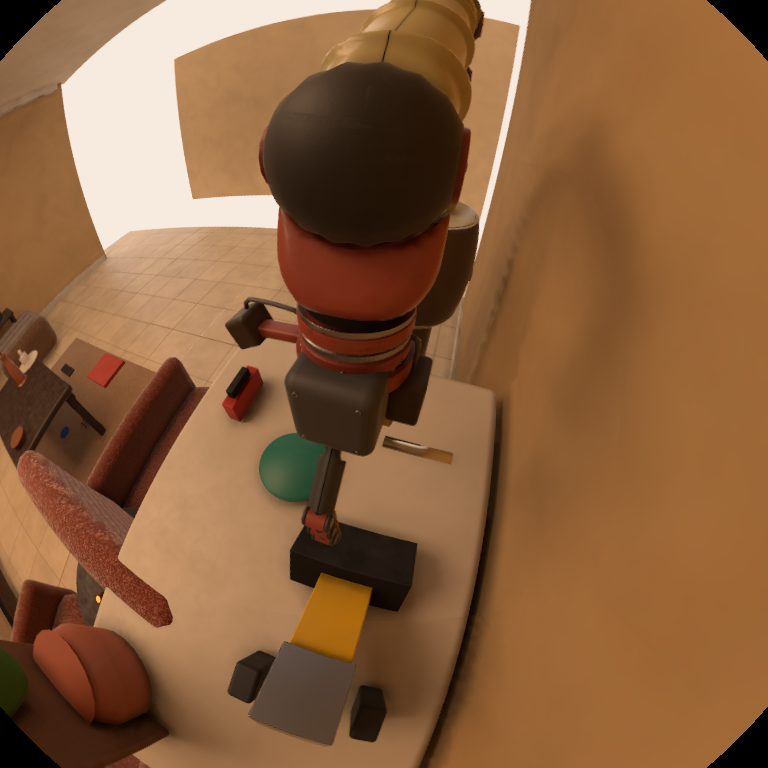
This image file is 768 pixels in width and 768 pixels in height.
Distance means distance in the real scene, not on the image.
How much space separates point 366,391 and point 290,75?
502.2 cm

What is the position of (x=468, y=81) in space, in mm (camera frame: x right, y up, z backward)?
(40, 143, -88)

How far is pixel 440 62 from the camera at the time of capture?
76 mm

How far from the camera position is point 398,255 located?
0.372 ft

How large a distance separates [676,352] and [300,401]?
27.9cm

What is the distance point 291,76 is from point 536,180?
4447mm

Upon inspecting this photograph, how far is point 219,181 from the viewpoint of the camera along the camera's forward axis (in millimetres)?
3973

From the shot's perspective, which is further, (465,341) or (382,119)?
(465,341)

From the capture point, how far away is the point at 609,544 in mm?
183

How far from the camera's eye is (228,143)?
3384 millimetres

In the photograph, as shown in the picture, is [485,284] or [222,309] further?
[222,309]

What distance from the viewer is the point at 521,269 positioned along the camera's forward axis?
28.10 inches

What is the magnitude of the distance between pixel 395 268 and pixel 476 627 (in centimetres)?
52.0

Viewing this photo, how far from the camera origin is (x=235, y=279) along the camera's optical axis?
2.453 meters

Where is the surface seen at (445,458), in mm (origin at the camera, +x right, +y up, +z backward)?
(111, -134, -527)

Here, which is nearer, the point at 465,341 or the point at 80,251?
the point at 465,341

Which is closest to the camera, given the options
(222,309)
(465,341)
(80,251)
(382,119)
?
(382,119)

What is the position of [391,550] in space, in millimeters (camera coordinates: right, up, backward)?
(10, -225, -367)

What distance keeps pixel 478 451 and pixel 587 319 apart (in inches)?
12.35

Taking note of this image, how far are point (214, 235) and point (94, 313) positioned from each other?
5.826 ft

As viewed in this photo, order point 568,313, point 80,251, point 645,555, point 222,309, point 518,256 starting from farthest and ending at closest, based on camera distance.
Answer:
point 80,251
point 222,309
point 518,256
point 568,313
point 645,555

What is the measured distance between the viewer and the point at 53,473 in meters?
0.411

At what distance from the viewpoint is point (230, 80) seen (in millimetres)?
2472
